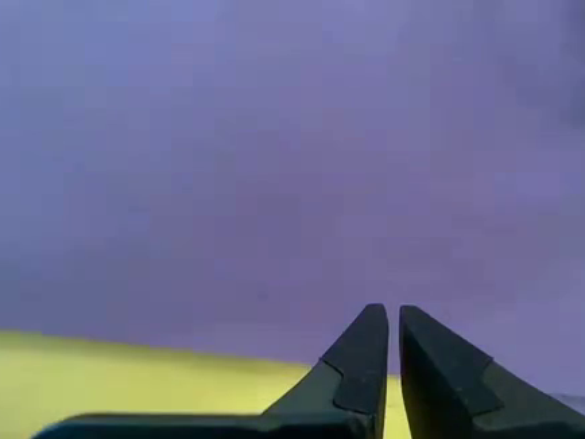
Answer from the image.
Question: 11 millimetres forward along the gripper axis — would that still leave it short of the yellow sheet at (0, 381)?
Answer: yes

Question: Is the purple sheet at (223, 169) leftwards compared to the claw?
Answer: yes

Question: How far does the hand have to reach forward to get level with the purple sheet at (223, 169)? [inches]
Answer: 2.8

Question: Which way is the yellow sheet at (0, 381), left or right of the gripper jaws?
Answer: left

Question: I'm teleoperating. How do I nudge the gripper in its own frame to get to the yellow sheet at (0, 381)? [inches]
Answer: left 5.1, then down 1.6, then forward 1.1

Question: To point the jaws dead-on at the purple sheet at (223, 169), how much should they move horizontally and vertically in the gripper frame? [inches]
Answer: left 2.3, then up 1.0

